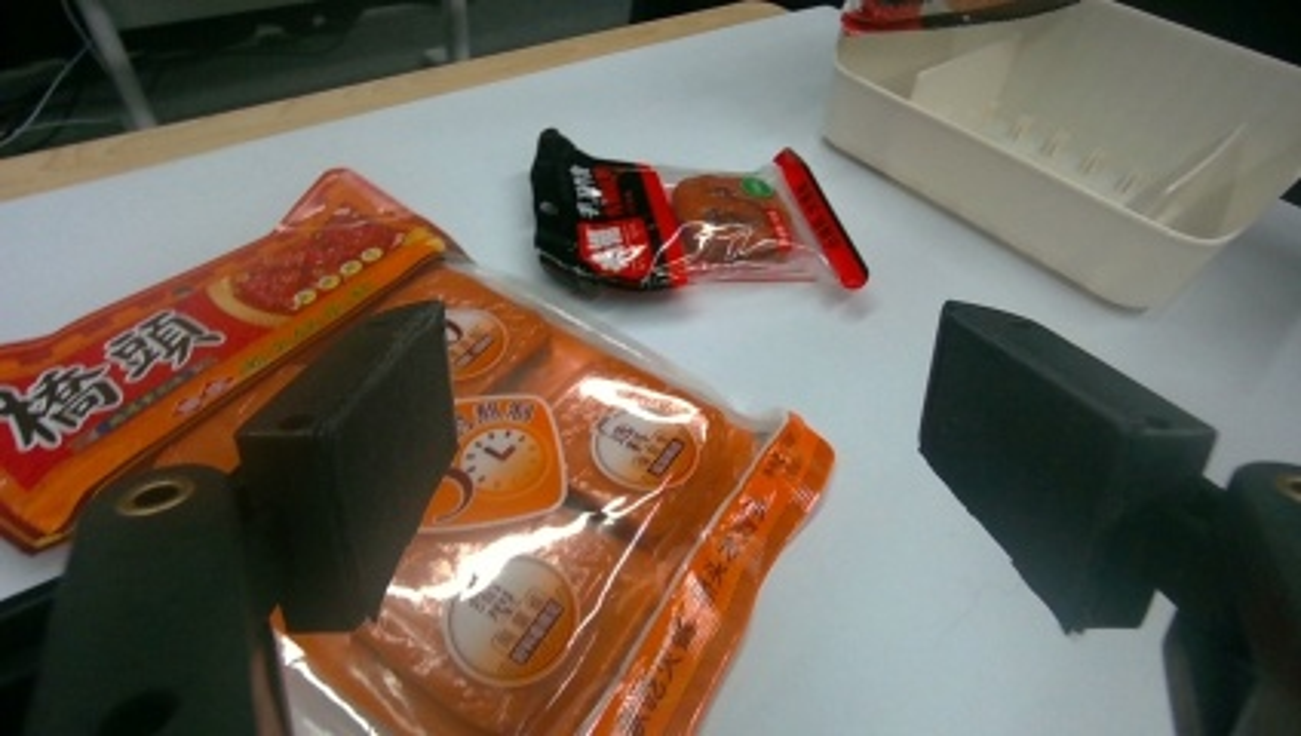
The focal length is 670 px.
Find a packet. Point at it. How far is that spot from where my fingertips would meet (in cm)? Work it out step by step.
Where the fingertips would meet: pixel (679, 339), depth ≈ 10.8 cm
Packet: pixel (648, 228), depth ≈ 31.5 cm
Forward = object depth - fingertip depth = 31.5 - 10.8 = 20.7 cm
Right of the fingertips ≈ -0.5 cm
Down from the fingertips ≈ -6.2 cm
Distance = √(forward² + right² + down²) = √(20.7² + (-0.5)² + (-6.2)²) = 21.6 cm
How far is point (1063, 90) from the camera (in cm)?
41.7
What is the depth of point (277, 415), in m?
0.070
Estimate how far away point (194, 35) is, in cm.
169.0
